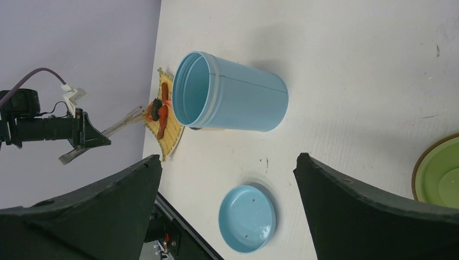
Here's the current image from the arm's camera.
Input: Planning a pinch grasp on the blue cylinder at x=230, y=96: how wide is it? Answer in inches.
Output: 3.7 in
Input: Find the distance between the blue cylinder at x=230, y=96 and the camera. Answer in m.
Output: 0.307 m
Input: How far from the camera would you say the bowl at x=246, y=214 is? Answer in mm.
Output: 428 mm
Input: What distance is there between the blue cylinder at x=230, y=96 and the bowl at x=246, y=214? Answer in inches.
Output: 9.2 in
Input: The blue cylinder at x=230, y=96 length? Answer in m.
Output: 0.185 m
